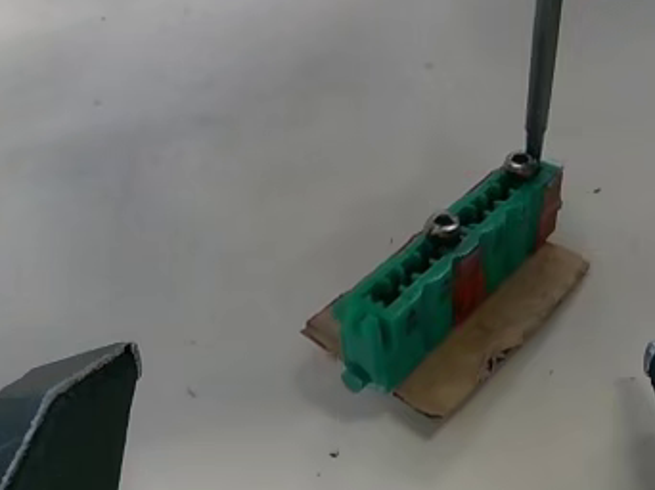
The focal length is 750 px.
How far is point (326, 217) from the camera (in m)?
0.145
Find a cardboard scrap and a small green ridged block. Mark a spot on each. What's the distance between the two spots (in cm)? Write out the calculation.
Cardboard scrap: pixel (548, 276), depth ≈ 12.6 cm
Small green ridged block: pixel (395, 314), depth ≈ 10.6 cm
Gap across the image ≈ 2.8 cm
Depth gap = 12.6 - 10.6 = 2.0 cm
Straight-line distance = √(gap across the image² + depth gap²) = √(2.8² + 2.0²) = 3.4 cm
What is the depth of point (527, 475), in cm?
10.8
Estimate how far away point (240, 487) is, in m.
0.114
